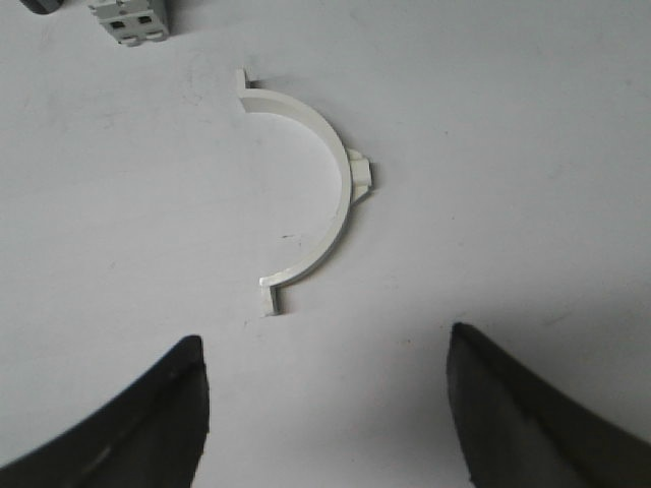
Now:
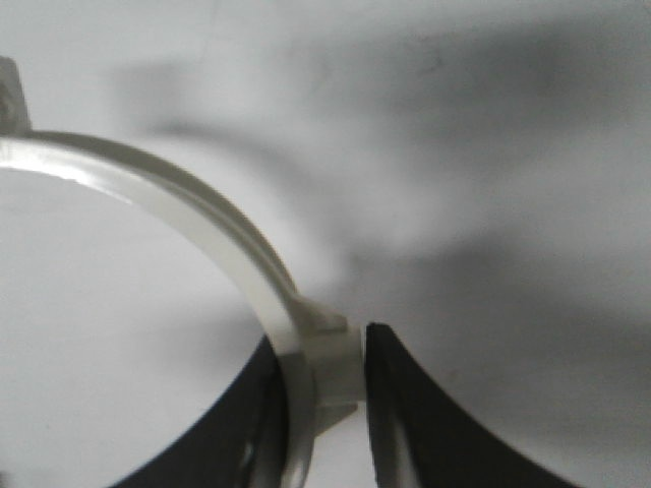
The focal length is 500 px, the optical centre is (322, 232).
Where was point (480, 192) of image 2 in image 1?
[128, 174]
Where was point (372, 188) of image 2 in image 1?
[81, 174]
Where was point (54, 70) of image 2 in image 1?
out of view
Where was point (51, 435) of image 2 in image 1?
out of view
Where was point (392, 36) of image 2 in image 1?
[92, 113]
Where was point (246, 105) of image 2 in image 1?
[29, 142]
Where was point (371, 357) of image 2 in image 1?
on the gripper
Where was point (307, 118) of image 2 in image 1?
[55, 146]
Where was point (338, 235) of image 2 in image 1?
[64, 196]
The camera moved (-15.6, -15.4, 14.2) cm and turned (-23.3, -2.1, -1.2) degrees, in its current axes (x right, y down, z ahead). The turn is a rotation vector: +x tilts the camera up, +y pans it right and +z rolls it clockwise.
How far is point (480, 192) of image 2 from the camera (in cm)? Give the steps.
Same point in image 1: (128, 174)
Lens distortion: small
Without the rotation = (128, 174) rotated by (23.3, 2.1, 1.2) degrees = (126, -58)
Disparity in x = 126 - 480 = -354 px
Pixels from centre = 126 - 322 = -196 px
Depth = (focal length * move right - pixels from centre * move ahead) / disparity = (500 * (-15.6) - (-196) * 14.2) / (-354) = (-7800 - (-2783.2)) / (-354) = -5016.8 / (-354) = 14.2 cm
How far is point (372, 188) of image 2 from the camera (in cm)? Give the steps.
Same point in image 1: (81, 174)
Lens distortion: small
Without the rotation = (81, 174) rotated by (23.3, 2.1, 1.2) degrees = (74, -58)
Disparity in x = 74 - 372 = -298 px
Pixels from centre = 74 - 322 = -248 px
Depth = (focal length * move right - pixels from centre * move ahead) / disparity = (500 * (-15.6) - (-248) * 14.2) / (-298) = (-7800 - (-3521.6)) / (-298) = -4278.4 / (-298) = 14.4 cm
